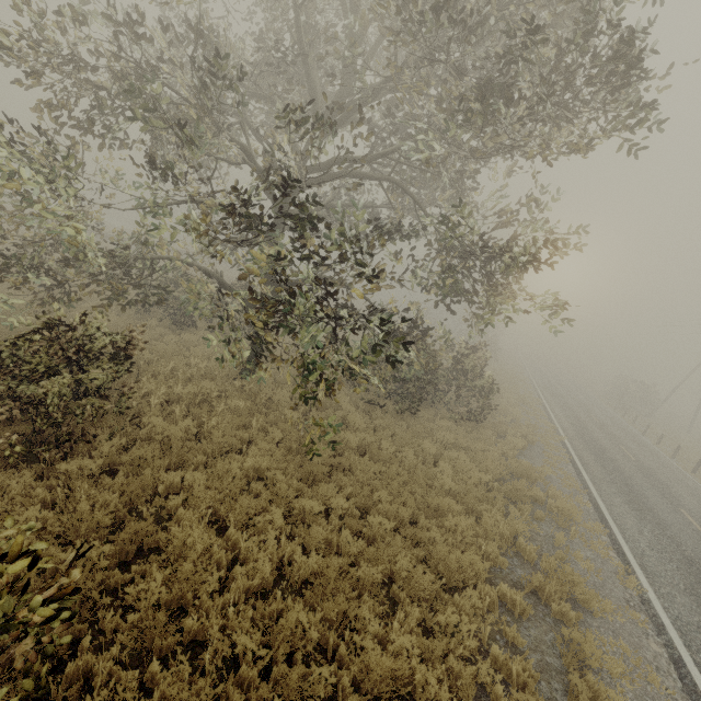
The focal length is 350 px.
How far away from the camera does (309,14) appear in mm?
11195

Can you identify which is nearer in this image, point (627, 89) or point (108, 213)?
point (627, 89)

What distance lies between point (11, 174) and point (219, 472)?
6.00 meters

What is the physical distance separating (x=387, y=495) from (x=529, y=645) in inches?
141

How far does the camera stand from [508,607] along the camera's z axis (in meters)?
6.68

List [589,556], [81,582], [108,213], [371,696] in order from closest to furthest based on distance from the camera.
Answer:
1. [81,582]
2. [371,696]
3. [589,556]
4. [108,213]

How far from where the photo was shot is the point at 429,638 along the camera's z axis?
521 cm

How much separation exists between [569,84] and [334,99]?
650 centimetres

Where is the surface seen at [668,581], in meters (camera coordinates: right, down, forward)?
(8.08, 5.85, 8.90)

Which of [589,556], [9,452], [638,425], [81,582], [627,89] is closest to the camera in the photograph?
[81,582]

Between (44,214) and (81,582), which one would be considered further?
(44,214)

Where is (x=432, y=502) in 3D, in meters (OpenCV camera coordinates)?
(1.99, 3.69, 8.53)

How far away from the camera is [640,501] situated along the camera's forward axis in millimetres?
13367

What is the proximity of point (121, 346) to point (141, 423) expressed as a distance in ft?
6.19

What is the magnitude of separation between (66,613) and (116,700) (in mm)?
1196

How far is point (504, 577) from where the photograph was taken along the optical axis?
24.3 ft

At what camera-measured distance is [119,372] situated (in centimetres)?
696

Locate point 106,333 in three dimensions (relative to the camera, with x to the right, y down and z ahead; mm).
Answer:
(-4788, -334, 6887)

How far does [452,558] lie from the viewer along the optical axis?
676cm

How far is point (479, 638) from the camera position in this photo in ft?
19.5

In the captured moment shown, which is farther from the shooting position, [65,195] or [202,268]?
[202,268]

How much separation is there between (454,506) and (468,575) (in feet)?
6.35

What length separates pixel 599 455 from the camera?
17531mm
